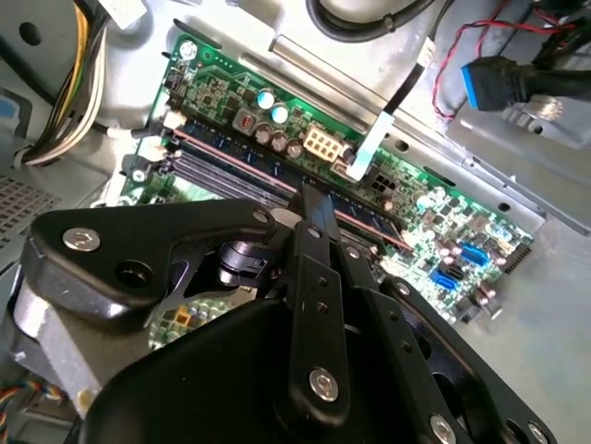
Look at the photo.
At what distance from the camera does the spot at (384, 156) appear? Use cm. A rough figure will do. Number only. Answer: 21
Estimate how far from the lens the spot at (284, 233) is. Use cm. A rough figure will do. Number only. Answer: 12
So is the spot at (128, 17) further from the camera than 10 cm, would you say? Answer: Yes
